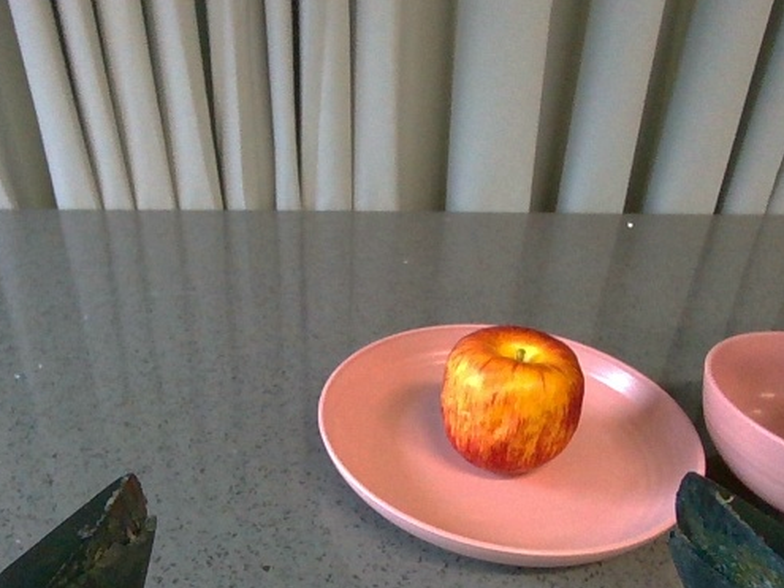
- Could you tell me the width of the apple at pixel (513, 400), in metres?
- The span of the apple at pixel (513, 400) from edge to edge is 0.066 m.
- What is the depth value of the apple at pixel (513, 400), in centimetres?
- From where the picture was taken, the apple at pixel (513, 400) is about 28.9 cm away.
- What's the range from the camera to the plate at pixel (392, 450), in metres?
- The plate at pixel (392, 450) lies at roughly 0.339 m from the camera.
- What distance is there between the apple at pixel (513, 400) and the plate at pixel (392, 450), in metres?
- Measured in 3D, the distance from the apple at pixel (513, 400) to the plate at pixel (392, 450) is 0.078 m.
